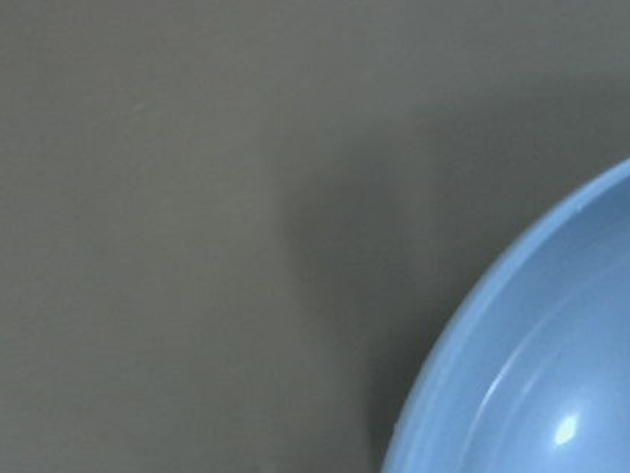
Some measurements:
Question: At what distance from the camera does the spot at (618, 216) appear?
1. 17.3 cm
2. 11.7 cm
3. 25.6 cm
4. 37.8 cm
Answer: 1

Question: The spot at (618, 216) to the spot at (569, 119), how far?
1. 2.6 cm
2. 1.2 cm
3. 0.6 cm
4. 0.3 cm
Answer: 1

Question: In three-dimensional space, how far apart are the spot at (294, 23) and the spot at (410, 399)?
1. 4.9 cm
2. 9.2 cm
3. 17.5 cm
Answer: 2

Question: From this vantage point, how far off is the spot at (410, 399)?
1. 9.7 cm
2. 5.4 cm
3. 17.4 cm
Answer: 3

Question: What's the distance to the spot at (258, 435) from the camera position?
1. 8.8 cm
2. 33.1 cm
3. 17.1 cm
Answer: 3

